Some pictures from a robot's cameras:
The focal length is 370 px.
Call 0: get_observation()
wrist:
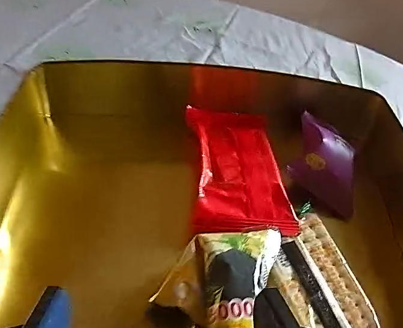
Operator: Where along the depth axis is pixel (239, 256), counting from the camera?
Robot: Approx. 0.170 m.
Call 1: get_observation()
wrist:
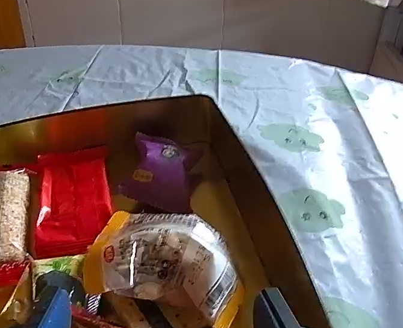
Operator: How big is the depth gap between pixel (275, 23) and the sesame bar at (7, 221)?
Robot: Approx. 1.061 m.
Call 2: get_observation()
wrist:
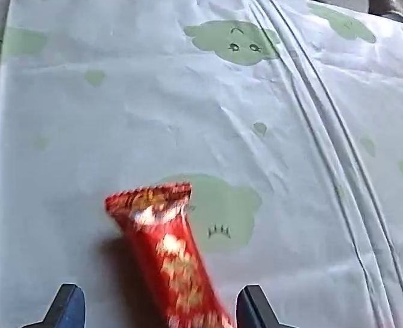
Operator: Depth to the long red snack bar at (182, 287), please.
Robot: Approx. 0.126 m.
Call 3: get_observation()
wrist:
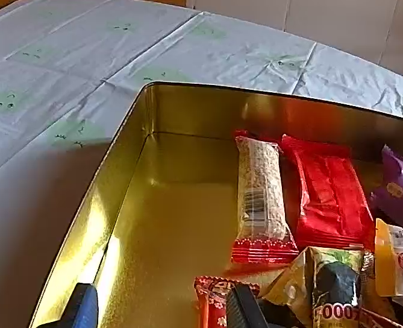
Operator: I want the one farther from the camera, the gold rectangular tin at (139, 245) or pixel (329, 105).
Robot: Pixel (329, 105).
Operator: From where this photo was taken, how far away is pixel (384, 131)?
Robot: Approx. 0.288 m.
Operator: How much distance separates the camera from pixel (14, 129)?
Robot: Approx. 0.311 m.
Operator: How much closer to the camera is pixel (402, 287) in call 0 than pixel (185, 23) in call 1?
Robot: 1.104 m.
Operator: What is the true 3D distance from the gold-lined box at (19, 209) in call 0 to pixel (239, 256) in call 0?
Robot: Approx. 0.142 m.
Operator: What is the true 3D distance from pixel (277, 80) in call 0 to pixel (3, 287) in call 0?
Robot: Approx. 0.229 m.
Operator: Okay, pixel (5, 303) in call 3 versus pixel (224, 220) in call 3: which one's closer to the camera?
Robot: Pixel (5, 303) in call 3.
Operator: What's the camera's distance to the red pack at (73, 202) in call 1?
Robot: Approx. 0.248 m.
